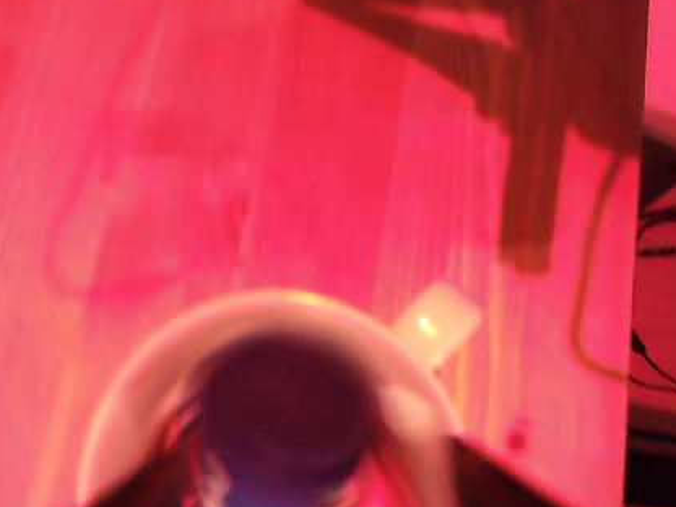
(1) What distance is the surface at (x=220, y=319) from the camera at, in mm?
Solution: Somewhere near 166mm.
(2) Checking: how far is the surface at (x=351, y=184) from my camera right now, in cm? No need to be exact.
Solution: Roughly 26cm from the viewpoint.
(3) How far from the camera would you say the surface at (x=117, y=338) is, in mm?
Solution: 235mm.
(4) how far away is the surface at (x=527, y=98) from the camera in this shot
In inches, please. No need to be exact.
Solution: I'd estimate 11in.
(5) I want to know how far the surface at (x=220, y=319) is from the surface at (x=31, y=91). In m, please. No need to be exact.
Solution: Straight line: 0.15m.
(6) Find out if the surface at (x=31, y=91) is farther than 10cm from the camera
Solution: Yes
